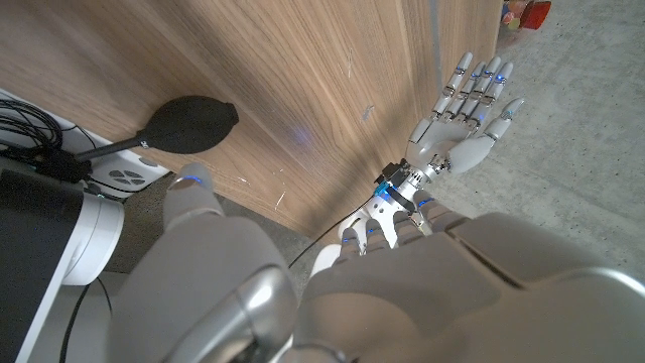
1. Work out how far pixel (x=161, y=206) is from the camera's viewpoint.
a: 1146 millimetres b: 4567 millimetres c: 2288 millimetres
a
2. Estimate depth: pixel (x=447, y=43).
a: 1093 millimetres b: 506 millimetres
b
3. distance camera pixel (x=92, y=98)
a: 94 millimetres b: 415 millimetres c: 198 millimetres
c
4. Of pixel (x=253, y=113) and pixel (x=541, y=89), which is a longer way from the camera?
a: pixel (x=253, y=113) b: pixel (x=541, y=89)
b
